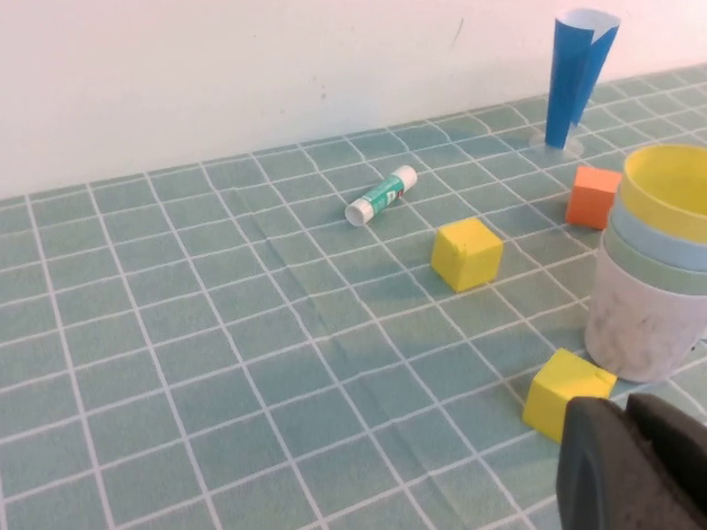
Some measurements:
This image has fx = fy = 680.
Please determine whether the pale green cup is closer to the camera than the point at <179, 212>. yes
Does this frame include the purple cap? no
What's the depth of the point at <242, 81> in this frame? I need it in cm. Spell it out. fifty-nine centimetres
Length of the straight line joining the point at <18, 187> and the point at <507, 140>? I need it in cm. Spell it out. forty-four centimetres
